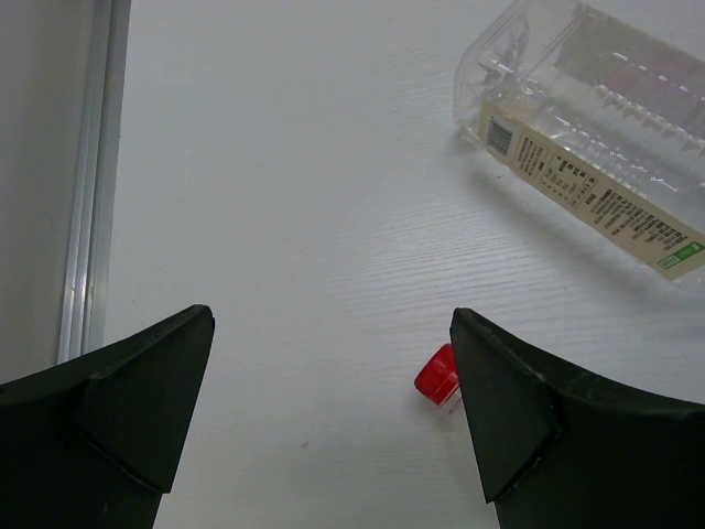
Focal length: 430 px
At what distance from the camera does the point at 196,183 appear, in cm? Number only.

34.9

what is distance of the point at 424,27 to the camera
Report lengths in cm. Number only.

34.3

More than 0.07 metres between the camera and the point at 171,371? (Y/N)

Y

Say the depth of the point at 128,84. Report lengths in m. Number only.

0.397

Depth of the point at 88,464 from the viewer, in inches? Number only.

3.2

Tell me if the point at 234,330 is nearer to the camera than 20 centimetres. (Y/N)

N

